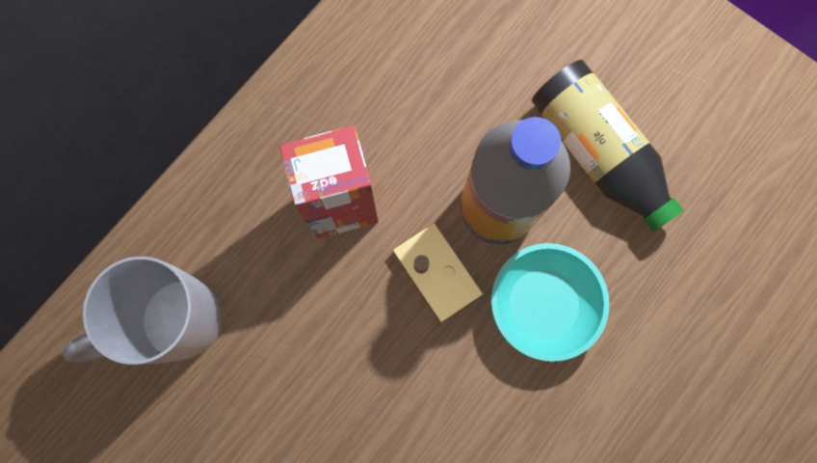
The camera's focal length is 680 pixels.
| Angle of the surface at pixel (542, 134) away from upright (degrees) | 90 |
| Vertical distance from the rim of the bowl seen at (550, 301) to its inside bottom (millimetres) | 25 |
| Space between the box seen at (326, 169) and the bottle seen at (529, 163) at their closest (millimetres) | 71 |
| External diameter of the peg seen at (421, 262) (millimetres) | 12 |
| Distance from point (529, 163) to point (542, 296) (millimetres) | 183 |
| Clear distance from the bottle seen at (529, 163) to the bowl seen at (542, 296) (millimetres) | 11 |
